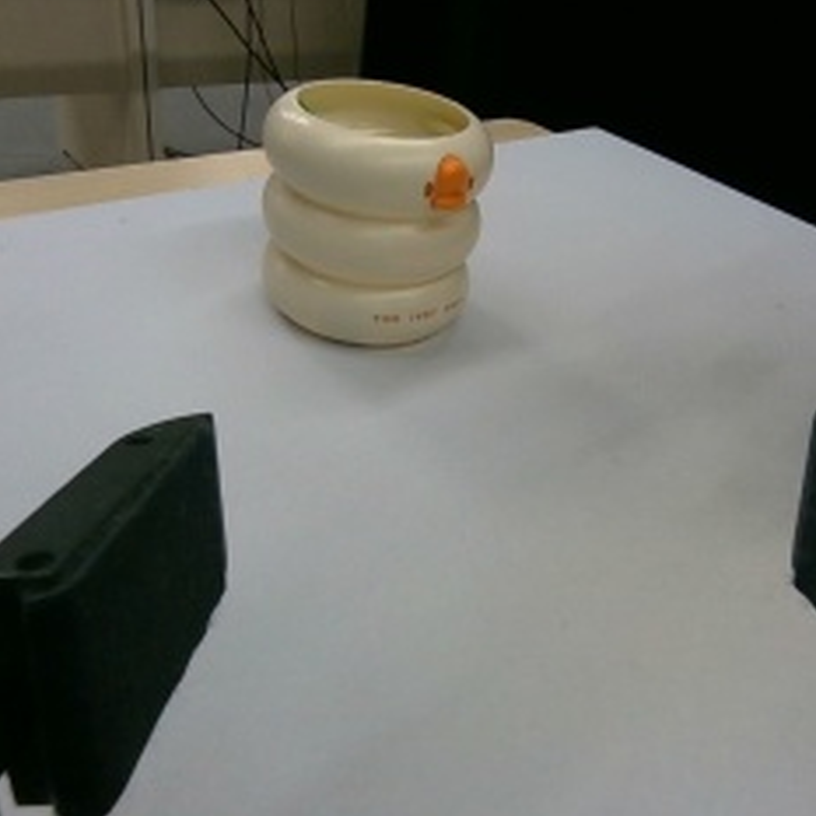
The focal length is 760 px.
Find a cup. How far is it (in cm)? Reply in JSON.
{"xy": [379, 208], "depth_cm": 31.4}
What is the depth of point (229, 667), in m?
0.220
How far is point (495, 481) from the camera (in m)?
0.302
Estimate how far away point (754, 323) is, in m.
0.445
